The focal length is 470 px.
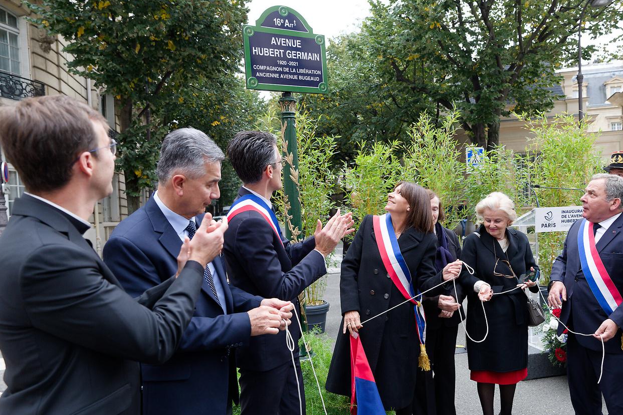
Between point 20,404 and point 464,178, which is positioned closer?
point 20,404

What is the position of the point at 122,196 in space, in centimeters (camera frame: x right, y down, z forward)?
(-860, -51, 2154)

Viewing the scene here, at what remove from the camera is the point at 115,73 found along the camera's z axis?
10992mm

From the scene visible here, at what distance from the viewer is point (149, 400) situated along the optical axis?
1735 millimetres

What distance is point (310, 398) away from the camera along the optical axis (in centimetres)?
321

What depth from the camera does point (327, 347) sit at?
4114 mm

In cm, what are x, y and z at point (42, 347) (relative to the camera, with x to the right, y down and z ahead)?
(-71, 37, 125)

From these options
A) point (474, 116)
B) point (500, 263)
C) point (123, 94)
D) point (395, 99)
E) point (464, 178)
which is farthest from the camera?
point (395, 99)

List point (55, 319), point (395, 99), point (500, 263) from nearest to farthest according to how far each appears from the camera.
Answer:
1. point (55, 319)
2. point (500, 263)
3. point (395, 99)

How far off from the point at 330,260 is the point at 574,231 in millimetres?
5522

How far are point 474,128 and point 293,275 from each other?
13847 millimetres

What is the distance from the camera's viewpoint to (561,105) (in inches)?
942

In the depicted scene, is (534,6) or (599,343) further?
(534,6)

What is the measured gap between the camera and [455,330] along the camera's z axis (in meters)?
3.75

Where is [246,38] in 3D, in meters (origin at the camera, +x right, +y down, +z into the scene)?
(-0.50, -1.31, 3.66)

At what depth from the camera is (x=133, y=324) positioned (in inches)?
50.9

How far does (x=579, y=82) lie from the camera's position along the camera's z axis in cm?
1447

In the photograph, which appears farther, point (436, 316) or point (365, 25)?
point (365, 25)

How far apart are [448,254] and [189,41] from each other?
31.3 feet

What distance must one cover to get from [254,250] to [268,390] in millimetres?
729

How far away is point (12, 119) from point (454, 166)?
6351 mm

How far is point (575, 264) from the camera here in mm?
3276

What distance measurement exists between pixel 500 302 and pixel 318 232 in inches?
71.0
